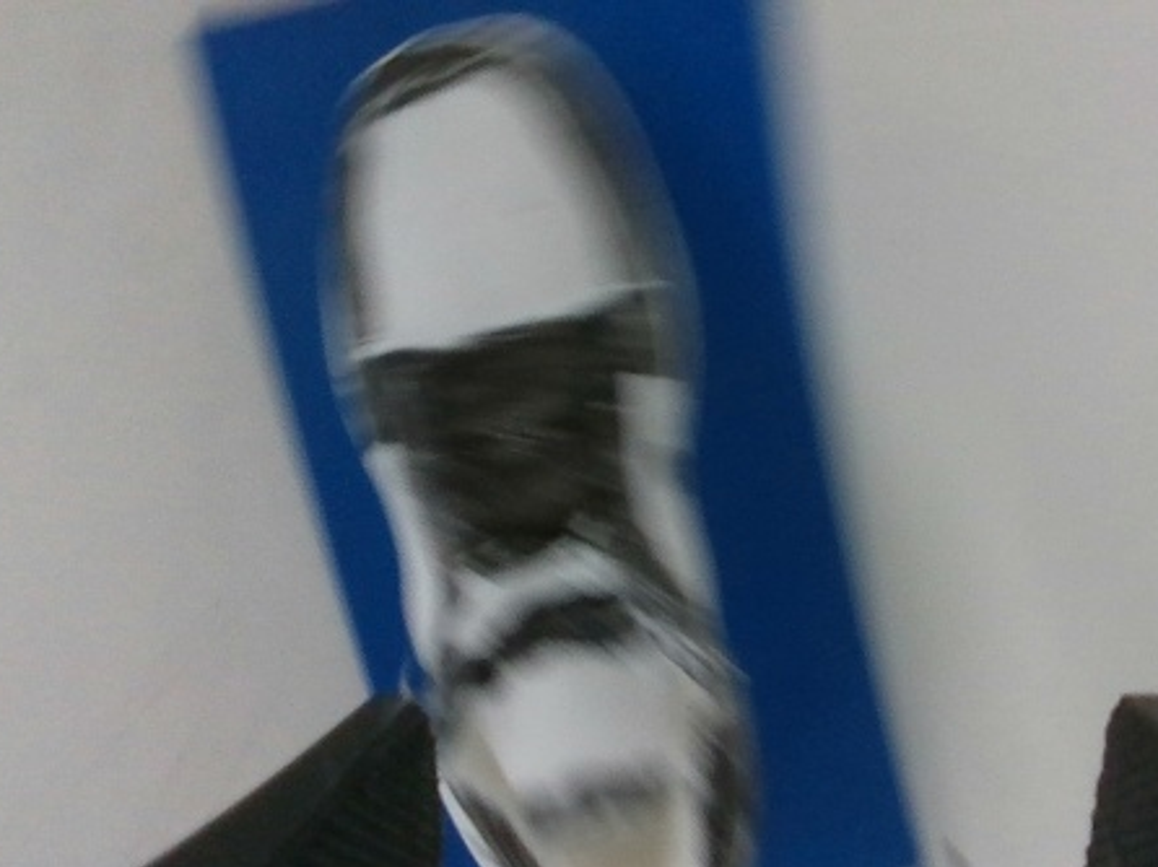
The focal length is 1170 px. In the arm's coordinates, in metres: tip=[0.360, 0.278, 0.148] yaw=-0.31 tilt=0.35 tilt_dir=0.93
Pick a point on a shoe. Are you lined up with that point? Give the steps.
Shoe: pixel (528, 494)
Where the gripper would land: (707, 659)
Error right in the image ≈ -0.027 m
Error up in the image ≈ 0.026 m
Image right, in the arm's axes = (cos(yaw), sin(yaw)) = (cos(-0.31), sin(-0.31)) = (0.952, -0.305)
Image up, in the arm's axes = (-sin(yaw), cos(yaw)) = (0.305, 0.952)
Move = error right · image right + error up · image up = -0.027 · (0.952, -0.305) + 0.026 · (0.305, 0.952) = (-0.018, 0.033) m
Target = tip + move = (0.360, 0.278) + (-0.018, 0.033) = (0.342, 0.311) m
Length of the move = √((-0.018)² + 0.033²) = 0.038 m
Lined up (within 0.02 m)? 0.038 ≥ 0.02, so no
